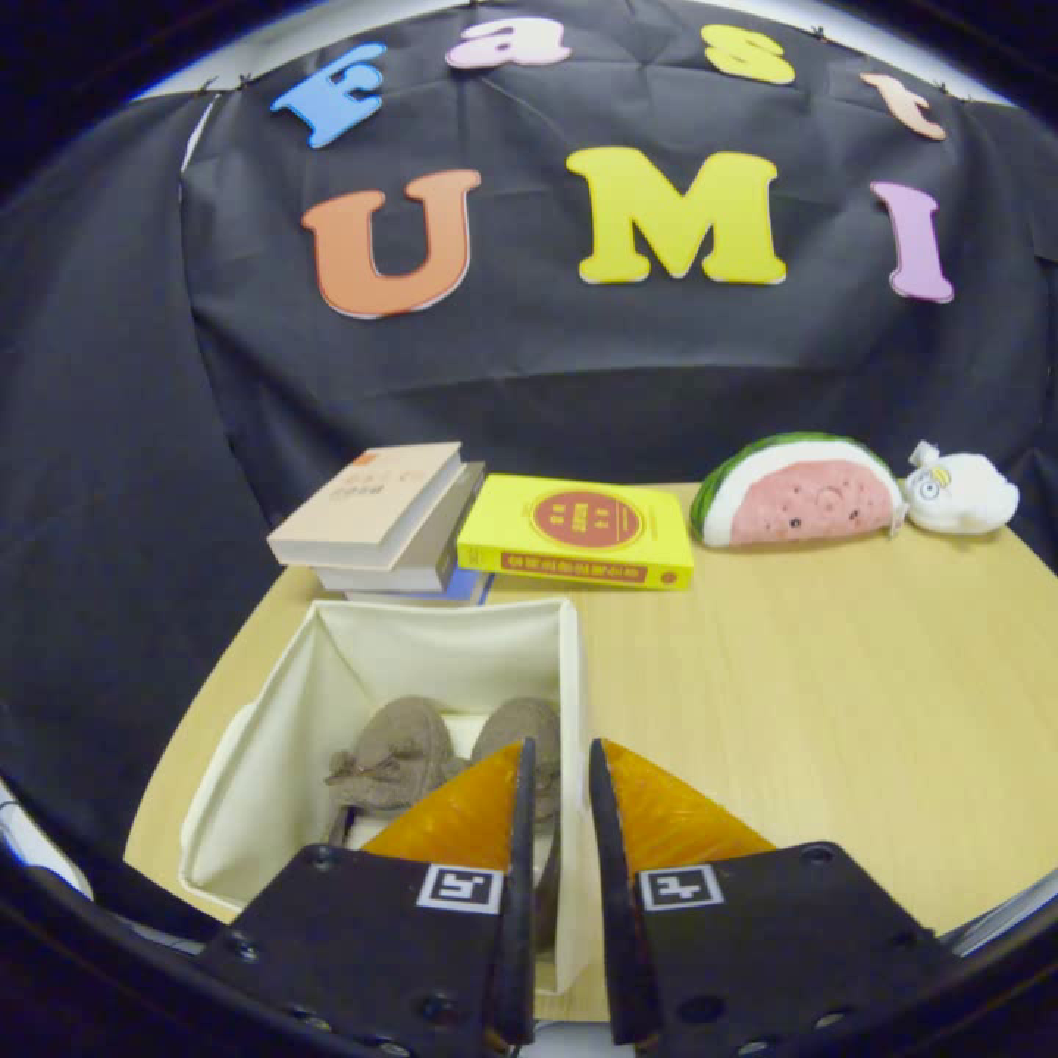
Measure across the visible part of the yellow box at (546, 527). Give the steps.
Actual span ≈ 25.8 cm
Edges: (467, 520), (689, 542)
Span in the image = √((689 − 467)² + (542 − 520)²) = 223 px
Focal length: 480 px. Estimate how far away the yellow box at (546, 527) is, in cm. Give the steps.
Depth = focal length × actual span ÷ span in the image = 480 × 25.8 ÷ 223 = 55.5 cm
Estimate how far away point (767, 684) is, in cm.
38.7
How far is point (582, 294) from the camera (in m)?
0.67
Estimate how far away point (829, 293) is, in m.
0.63
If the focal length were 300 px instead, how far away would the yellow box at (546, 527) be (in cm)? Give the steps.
Depth = focal length × actual span ÷ span in the image = 300 × 25.8 ÷ 223 = 34.7 cm
